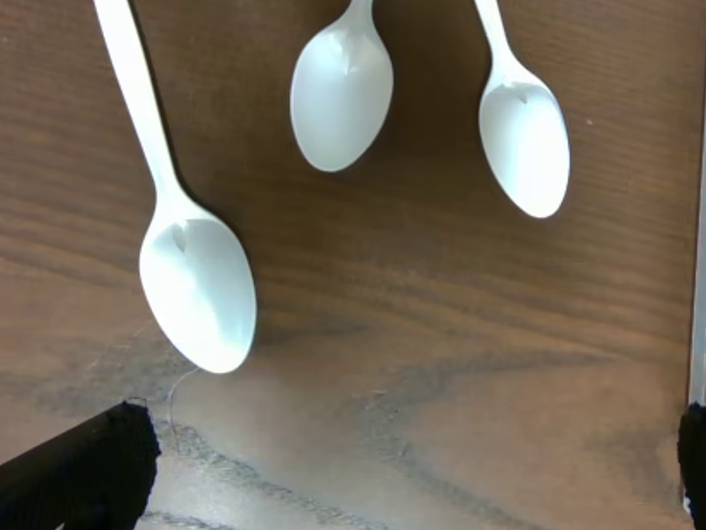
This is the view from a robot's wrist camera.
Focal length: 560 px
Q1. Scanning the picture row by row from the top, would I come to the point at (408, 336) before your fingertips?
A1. Yes.

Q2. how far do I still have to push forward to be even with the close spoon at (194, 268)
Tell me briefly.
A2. Estimated 103 mm.

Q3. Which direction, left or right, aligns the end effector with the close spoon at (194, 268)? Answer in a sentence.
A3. That's left.

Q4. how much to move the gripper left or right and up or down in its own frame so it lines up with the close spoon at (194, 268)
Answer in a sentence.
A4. Shift 77 mm to the left and 26 mm down.

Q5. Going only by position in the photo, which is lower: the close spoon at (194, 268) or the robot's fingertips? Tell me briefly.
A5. The robot's fingertips are lower in the photo.

